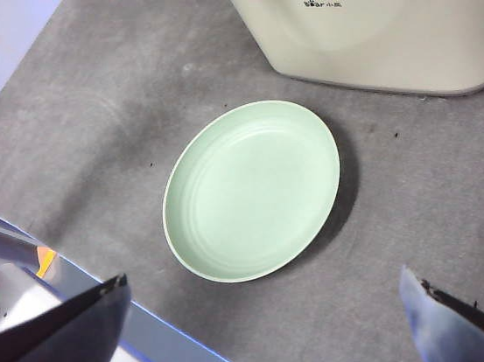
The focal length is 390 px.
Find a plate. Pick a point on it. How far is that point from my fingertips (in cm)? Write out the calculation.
Where the fingertips would meet: pixel (269, 284), depth ~ 13.4 cm
Plate: pixel (254, 188), depth ~ 41.0 cm
Ahead = object depth - fingertip depth = 41.0 - 13.4 = 27.6 cm
Right of the fingertips ~ -1.6 cm
Down from the fingertips ~ -4.7 cm
Distance = sqrt(ahead**2 + right**2 + down**2) = sqrt(27.6**2 + (-1.6)**2 + (-4.7)**2) = 28.0 cm
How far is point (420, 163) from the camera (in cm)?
35.0
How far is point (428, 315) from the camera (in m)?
0.115
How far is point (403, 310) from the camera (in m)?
0.311
